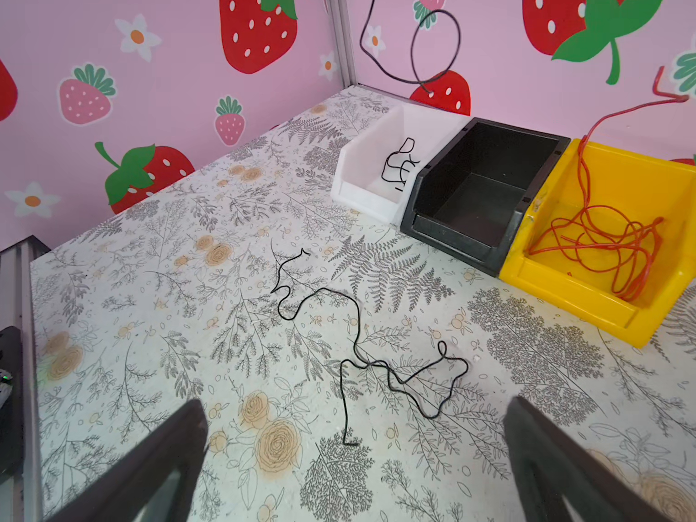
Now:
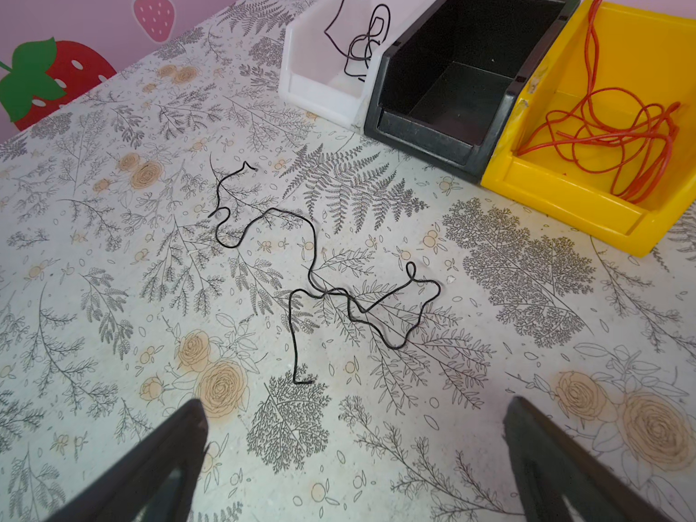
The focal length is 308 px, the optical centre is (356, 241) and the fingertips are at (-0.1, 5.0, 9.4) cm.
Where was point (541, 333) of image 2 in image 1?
[559, 412]
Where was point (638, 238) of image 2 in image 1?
[635, 331]
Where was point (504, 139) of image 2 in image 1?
[516, 244]
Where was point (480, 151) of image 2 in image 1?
[497, 251]
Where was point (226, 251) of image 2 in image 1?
[283, 322]
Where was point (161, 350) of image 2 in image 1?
[227, 407]
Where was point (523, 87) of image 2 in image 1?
[529, 206]
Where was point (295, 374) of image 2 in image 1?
[344, 436]
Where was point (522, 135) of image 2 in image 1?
[531, 239]
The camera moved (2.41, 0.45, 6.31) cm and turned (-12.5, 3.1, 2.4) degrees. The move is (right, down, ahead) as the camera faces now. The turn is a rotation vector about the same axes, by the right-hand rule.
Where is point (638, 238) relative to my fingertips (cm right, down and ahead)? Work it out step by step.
In image 1: (635, 331)
Lens distortion: small
Corrected for the turn = (635, 331) rotated by (12.5, -3.1, -2.4) degrees = (599, 249)
Parallax in x = 599 - 638 = -39 px
Pixels from centre = 599 - 356 = 243 px
Depth = (focal length × move right - pixels from centre × move ahead) / parallax = (308 × 2.41 - 243 × 6.31) / (-39) = (742.28 - 1533.33) / (-39) = -791.05 / (-39) = 20.3 cm
Right of the camera = (x - centre x) × depth / focal length = (638 - 356) × 20.3 / 308 = 18.6 cm
Down from the camera = (y - centre y) × depth / focal length = (238 - 241) × 20.3 / 308 = -0.2 cm
From the fingertips = (right, down, depth) - fingertips = (18.6, -0.2, 20.3) - (-0.1, 5.0, 9.4) = (18.7, -5.2, 10.9) cm
Between the fingers? no
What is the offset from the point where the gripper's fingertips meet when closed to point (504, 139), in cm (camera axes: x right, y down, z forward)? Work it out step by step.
In image 1: (516, 244)
Lens distortion: small, but non-square pixels can throw off triangulation
Depth by eye ≈ 23.6 cm
Right of the camera ≈ 11.4 cm
Down from the camera ≈ -7.3 cm
From the fingertips = (right, down, depth) - fingertips = (11.4, -7.3, 23.6) - (-0.1, 5.0, 9.4) = (11.5, -12.3, 14.2) cm
Between the fingers? no
